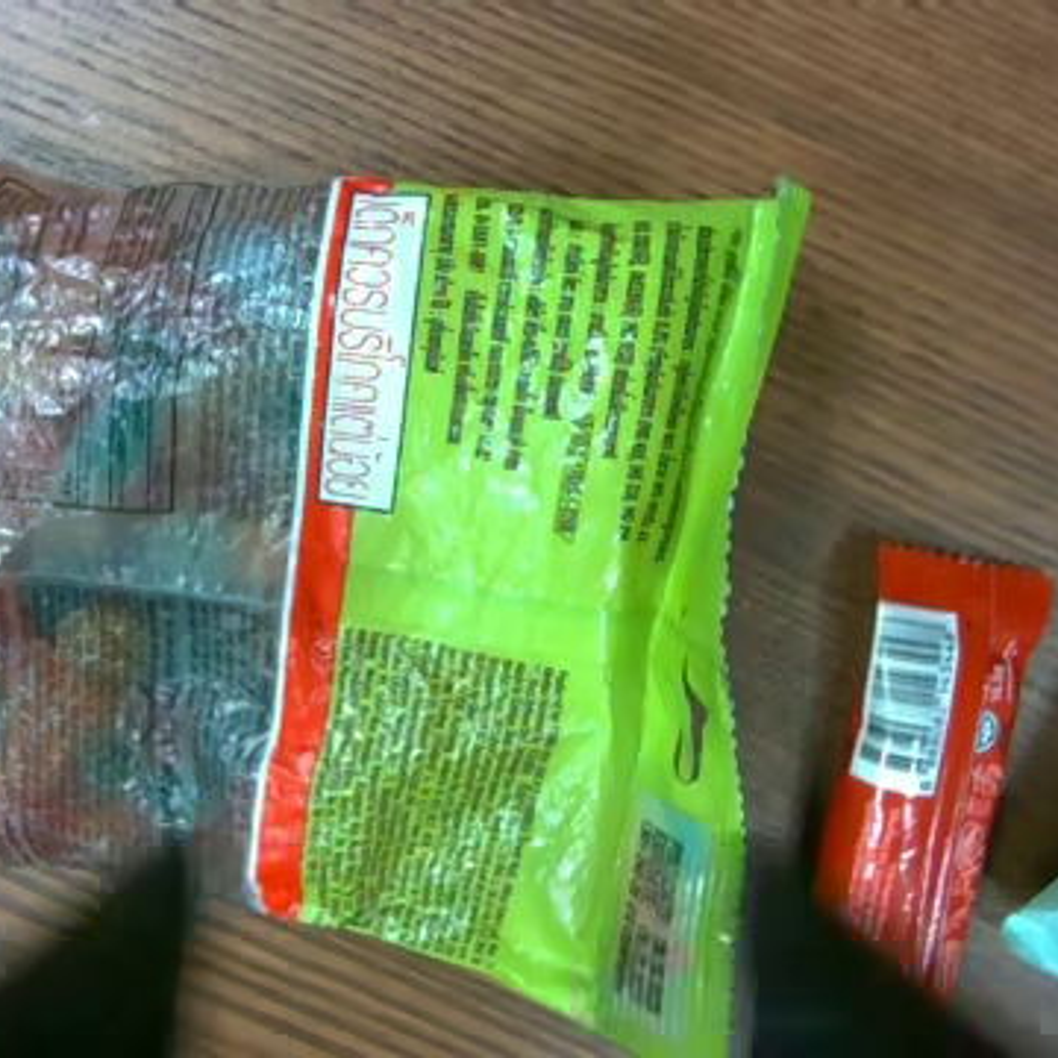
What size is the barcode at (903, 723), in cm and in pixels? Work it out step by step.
True span ≈ 3.3 cm
Edges: (893, 789), (922, 609)
Span in pixels = √((922 - 893)² + (789 - 609)²) = 182 px
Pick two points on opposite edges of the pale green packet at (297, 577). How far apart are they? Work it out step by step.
True span ≈ 12.3 cm
Edges: (269, 912), (332, 183)
Span in pixels = √((332 - 269)² + (912 - 183)²) = 732 px
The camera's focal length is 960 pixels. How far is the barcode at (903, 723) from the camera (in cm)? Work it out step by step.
Distance = focal length × true span / span in pixels = 960 × 3.3 / 182 = 17.4 cm
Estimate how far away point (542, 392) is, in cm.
14.4
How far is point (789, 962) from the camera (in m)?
0.07
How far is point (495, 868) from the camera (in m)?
0.16
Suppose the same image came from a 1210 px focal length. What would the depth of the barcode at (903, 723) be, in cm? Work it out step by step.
Distance = focal length × true span / span in pixels = 1210 × 3.3 / 182 = 21.9 cm
